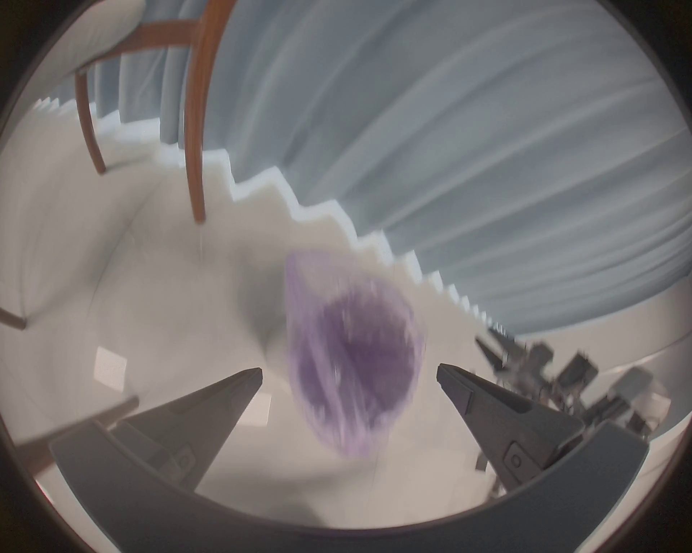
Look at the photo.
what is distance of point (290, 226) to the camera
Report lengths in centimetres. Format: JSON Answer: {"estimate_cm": 50.3}
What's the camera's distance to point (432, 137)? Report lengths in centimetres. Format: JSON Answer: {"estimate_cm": 32.2}
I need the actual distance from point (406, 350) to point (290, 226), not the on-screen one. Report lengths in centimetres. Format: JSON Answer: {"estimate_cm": 42.4}
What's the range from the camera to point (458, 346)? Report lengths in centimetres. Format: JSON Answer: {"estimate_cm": 91.0}
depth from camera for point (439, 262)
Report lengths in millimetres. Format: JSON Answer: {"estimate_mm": 697}
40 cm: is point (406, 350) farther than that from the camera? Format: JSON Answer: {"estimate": false}
